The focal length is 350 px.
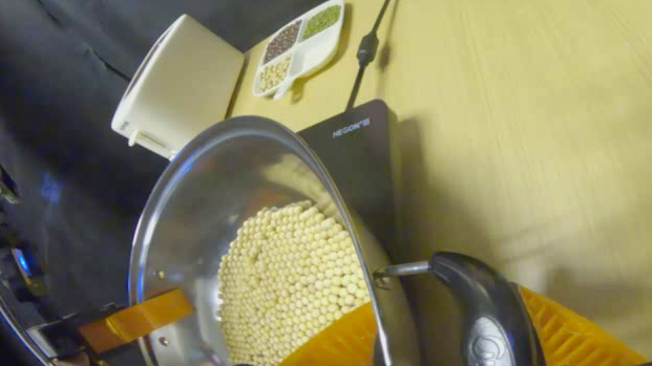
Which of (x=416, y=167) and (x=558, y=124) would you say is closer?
(x=558, y=124)

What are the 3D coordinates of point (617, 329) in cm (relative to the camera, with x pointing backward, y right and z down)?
(-9.6, 12.0, 8.3)

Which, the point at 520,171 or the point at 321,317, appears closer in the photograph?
the point at 520,171

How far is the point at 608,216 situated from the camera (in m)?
0.115

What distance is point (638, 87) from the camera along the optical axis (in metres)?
0.115

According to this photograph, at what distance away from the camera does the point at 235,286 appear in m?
0.271

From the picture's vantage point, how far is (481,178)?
0.552ft

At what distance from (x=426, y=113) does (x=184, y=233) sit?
0.235 metres

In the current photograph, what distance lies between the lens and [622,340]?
92mm

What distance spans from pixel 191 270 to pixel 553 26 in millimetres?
372

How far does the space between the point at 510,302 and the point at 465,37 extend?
0.210m

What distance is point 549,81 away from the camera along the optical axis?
0.155 m

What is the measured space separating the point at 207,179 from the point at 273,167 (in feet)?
0.231

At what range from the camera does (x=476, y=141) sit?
0.177 metres

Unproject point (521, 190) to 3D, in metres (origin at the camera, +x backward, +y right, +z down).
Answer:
(-0.150, 0.098, 0.006)

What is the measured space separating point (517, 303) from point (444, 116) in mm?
146

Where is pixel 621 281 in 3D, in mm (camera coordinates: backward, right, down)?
(-102, 124, 57)

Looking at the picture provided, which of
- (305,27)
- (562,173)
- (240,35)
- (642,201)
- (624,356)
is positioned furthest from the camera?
(240,35)

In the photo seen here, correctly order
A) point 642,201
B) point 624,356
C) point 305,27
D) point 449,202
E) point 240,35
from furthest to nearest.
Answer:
1. point 240,35
2. point 305,27
3. point 449,202
4. point 642,201
5. point 624,356

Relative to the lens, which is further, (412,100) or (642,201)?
(412,100)

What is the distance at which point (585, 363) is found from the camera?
59mm

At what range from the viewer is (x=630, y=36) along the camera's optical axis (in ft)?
0.399

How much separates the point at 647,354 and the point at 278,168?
9.48 inches
